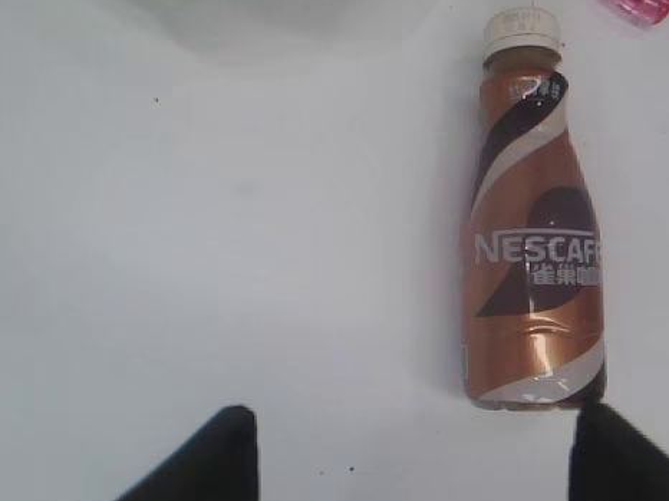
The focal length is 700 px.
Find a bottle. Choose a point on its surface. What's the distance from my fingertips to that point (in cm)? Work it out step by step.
Where the fingertips would meet: pixel (415, 455), depth ≈ 12.0 cm
Bottle: pixel (534, 350), depth ≈ 26.4 cm
Ahead = object depth - fingertip depth = 26.4 - 12.0 = 14.4 cm
Right of the fingertips ≈ 4.8 cm
Down from the fingertips ≈ -0.1 cm
Straight-line distance = sqrt(ahead^2 + right^2 + down^2) = sqrt(14.4^2 + 4.8^2 + (-0.1)^2) = 15.2 cm
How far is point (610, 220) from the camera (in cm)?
33.4
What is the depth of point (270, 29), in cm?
31.4
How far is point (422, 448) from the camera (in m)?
0.31
